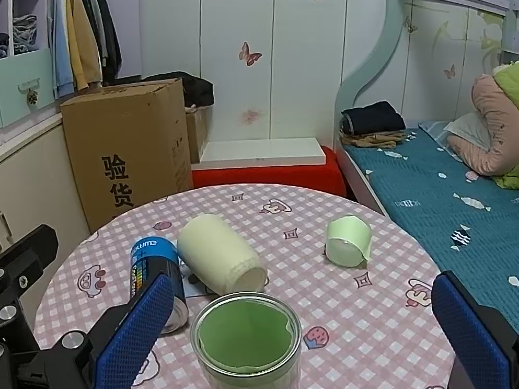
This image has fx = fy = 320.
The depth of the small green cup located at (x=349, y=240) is 16.1 in.
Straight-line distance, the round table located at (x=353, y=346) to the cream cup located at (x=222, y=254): 6.9 in.
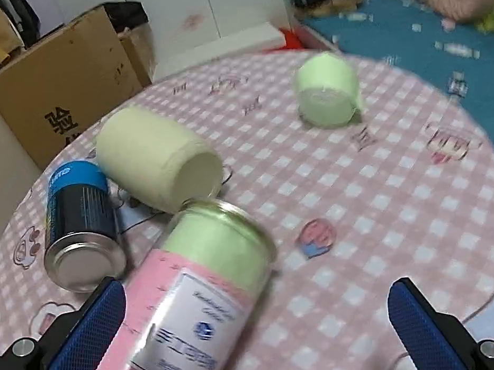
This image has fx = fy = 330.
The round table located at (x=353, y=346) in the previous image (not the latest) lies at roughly 12.3 in from the camera.
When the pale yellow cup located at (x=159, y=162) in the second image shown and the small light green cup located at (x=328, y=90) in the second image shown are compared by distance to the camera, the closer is the pale yellow cup.
